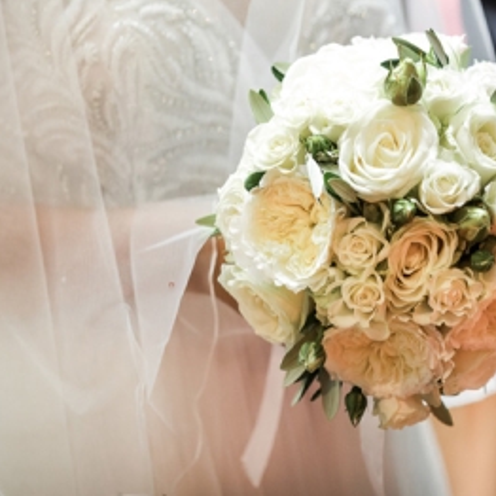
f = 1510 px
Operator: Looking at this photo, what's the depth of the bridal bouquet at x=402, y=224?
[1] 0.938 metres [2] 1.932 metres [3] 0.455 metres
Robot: [1]
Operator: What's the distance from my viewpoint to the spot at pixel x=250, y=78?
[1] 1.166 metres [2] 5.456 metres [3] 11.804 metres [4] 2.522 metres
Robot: [1]
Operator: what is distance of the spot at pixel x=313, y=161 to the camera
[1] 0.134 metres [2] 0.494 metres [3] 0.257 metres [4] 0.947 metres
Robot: [4]
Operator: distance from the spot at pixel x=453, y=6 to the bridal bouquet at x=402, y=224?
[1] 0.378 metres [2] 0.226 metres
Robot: [1]
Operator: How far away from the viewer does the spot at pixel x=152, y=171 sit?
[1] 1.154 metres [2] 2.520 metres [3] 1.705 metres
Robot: [1]
